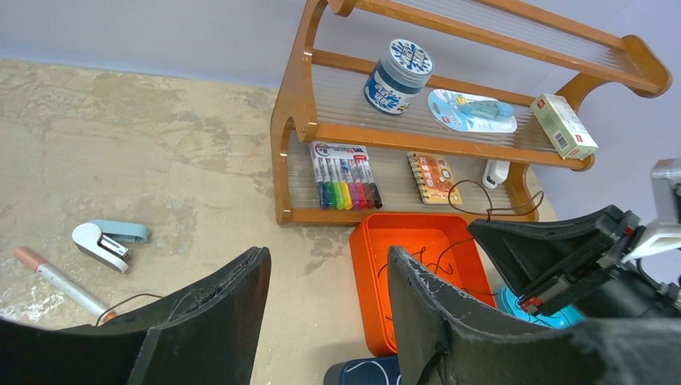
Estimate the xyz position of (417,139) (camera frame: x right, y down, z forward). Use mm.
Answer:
(92, -73, 442)

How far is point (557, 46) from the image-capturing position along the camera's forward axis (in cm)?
42.3

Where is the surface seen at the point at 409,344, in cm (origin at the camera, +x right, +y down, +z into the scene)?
(1.9, 4.3, 10.0)

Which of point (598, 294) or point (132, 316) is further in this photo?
point (598, 294)

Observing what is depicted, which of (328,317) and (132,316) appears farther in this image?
(328,317)

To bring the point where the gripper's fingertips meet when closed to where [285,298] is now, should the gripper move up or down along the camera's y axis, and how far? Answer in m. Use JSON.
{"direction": "down", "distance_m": 0.107}

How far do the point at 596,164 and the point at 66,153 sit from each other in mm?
908

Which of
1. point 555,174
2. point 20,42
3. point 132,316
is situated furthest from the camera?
point 555,174

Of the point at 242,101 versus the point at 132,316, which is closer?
the point at 132,316

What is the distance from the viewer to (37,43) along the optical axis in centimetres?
46.3

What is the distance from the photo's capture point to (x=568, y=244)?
0.272 m

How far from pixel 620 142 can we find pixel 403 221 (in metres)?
0.487

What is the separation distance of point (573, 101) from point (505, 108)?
0.518 ft

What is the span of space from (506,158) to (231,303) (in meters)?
0.486

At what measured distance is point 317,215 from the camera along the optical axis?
1.606 ft

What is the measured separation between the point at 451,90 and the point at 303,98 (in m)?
0.258

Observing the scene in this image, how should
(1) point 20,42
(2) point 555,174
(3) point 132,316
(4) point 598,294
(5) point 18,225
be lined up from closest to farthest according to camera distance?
1. (3) point 132,316
2. (4) point 598,294
3. (5) point 18,225
4. (1) point 20,42
5. (2) point 555,174

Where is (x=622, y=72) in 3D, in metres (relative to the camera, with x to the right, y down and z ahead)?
(0.377, -0.168, 0.464)

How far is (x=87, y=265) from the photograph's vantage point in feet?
1.242

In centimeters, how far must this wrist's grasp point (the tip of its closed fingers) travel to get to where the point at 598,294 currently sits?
23.1

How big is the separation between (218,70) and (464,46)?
44.3 cm

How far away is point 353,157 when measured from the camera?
1.818 feet

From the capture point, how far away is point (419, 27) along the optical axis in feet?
1.838

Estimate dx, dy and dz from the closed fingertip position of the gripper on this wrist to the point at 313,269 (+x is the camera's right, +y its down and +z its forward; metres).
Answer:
(-0.036, 0.077, 0.327)

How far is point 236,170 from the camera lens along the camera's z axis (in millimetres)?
505

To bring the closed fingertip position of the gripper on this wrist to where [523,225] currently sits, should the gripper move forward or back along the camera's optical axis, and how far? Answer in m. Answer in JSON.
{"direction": "forward", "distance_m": 0.166}

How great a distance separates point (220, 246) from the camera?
0.444 m
